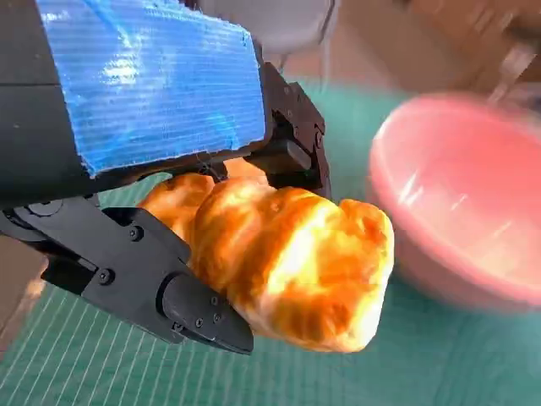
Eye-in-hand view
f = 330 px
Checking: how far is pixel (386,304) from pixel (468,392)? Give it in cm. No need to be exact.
approximately 8 centimetres
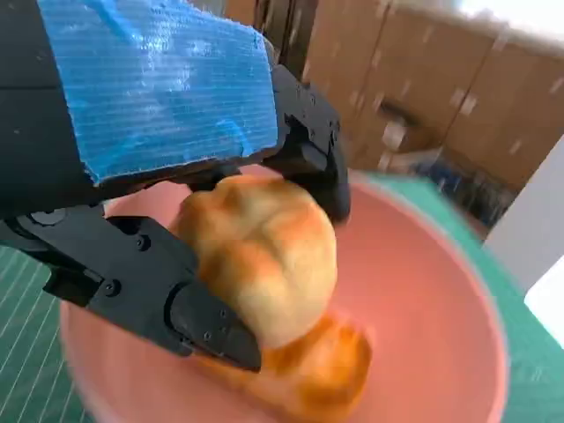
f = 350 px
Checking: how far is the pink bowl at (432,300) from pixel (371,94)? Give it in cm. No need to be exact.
approximately 210 centimetres
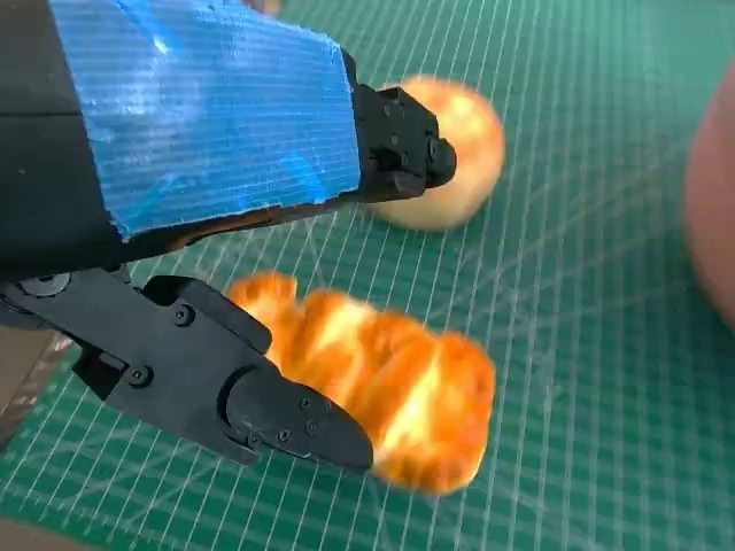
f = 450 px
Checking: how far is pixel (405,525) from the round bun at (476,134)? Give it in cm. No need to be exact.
approximately 16 centimetres
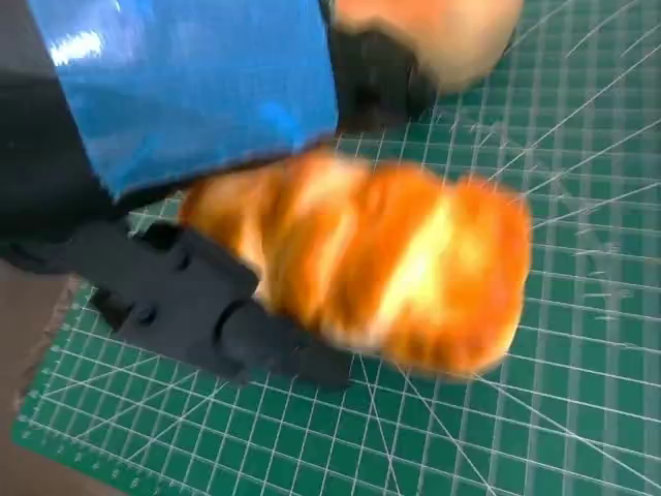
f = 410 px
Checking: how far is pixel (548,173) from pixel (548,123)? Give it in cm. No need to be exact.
approximately 3 centimetres
